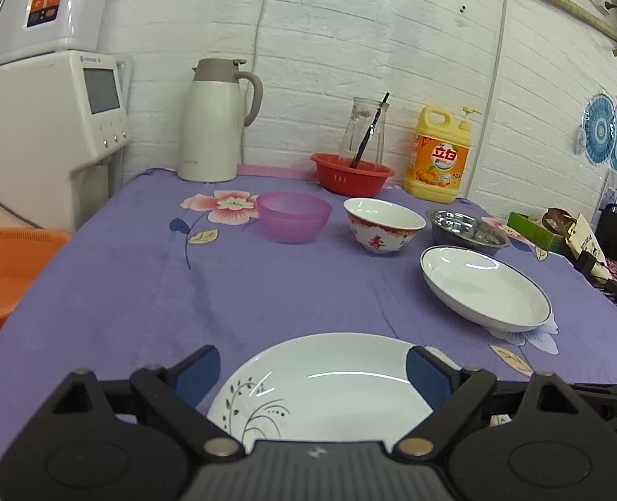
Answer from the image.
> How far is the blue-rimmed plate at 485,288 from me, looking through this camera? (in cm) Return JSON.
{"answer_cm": 37.7}
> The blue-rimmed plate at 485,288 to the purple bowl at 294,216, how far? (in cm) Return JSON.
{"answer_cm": 25.6}
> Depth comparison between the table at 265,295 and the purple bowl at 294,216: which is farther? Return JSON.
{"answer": "purple bowl"}
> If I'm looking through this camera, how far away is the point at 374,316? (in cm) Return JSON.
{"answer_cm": 30.0}
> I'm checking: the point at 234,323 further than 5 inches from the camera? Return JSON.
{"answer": true}
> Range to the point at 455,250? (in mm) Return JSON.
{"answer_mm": 411}
